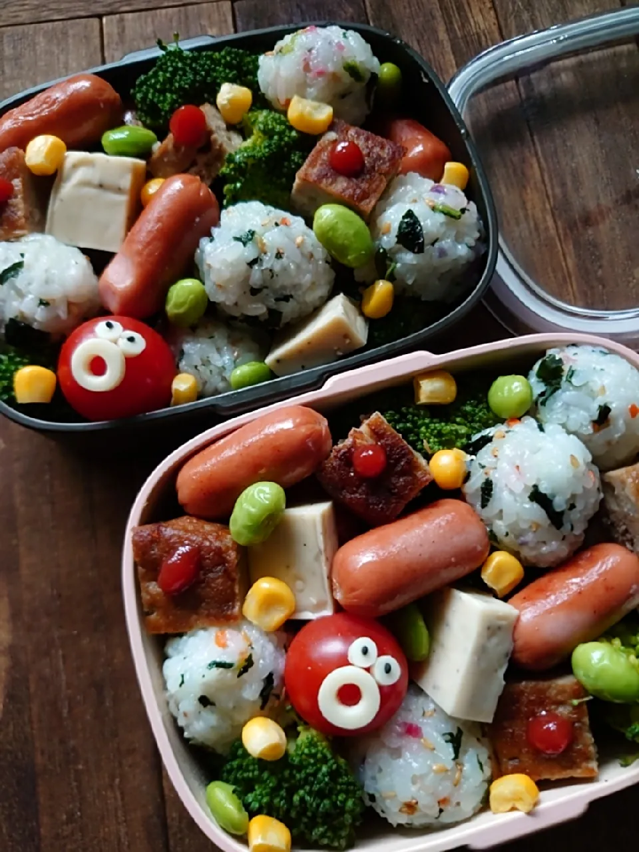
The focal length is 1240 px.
The rice ball at pixel x=532, y=490 is how far from the camera? Answer in cm. Leave out the unit.
27.8
Tell me how far it is between the red cherry tomato at pixel x=345, y=675 and the broccoli floret at pixel x=189, y=80. Answer in cm. Leave out the unit.
15.3
Give the depth of the broccoli floret at pixel x=189, y=80 relative to the camera. Answer in cm. Leave out the unit.
31.2
what is distance of the corn kernel at pixel x=268, y=603 to the camera
Answer in cm. Leave out the unit.
27.3
Which sits closer to the camera, point x=456, y=279 or the red cherry tomato at pixel x=345, y=675, in this frame?
red cherry tomato at pixel x=345, y=675
